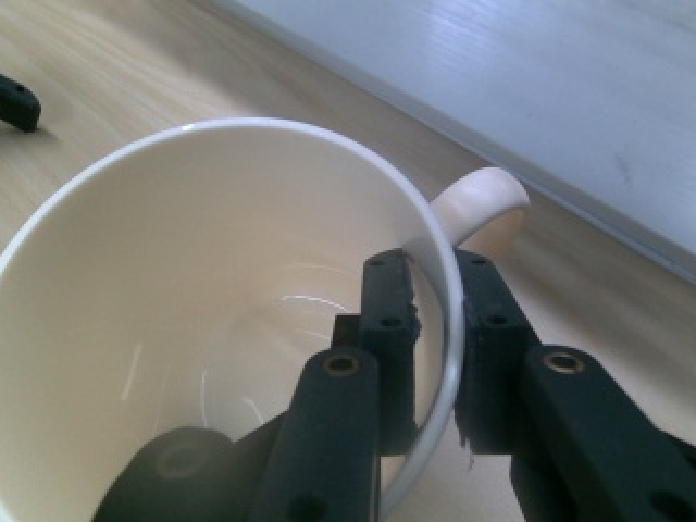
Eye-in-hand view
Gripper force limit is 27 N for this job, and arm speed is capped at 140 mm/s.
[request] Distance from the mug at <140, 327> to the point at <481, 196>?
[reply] 111 millimetres
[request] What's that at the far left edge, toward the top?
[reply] It's the rounded end of a black object, mostly out of frame.
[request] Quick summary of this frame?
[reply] A black two-finger gripper has its fingers on either side of the rim of a pale mug on a wood-grain surface.
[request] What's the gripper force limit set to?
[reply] 27 N
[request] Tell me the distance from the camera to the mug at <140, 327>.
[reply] 151 millimetres
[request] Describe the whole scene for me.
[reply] A cream-coloured mug with a white rim sits on a light wood-grain surface, and it looks empty. Black gripper fingers come in from the bottom, one inside the mug and one outside, near its handle. A pale flat panel or surface runs across the upper right, and part of a small black object shows at the left edge.
